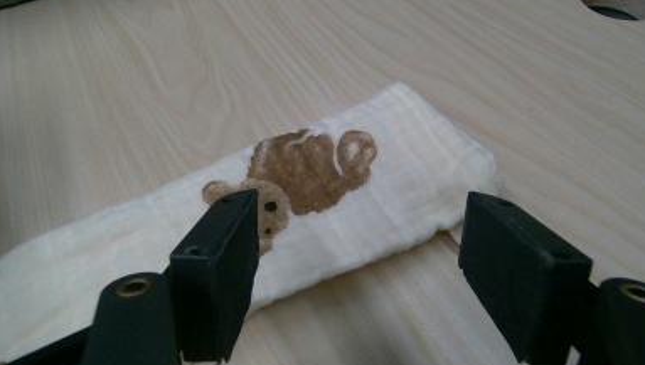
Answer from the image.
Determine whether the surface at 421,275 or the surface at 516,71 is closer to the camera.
the surface at 421,275
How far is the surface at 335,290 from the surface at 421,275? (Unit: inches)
1.4 in
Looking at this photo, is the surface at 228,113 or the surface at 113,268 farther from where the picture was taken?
the surface at 228,113
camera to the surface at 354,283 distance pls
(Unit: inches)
5.7 in
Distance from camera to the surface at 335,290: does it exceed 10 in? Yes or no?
no
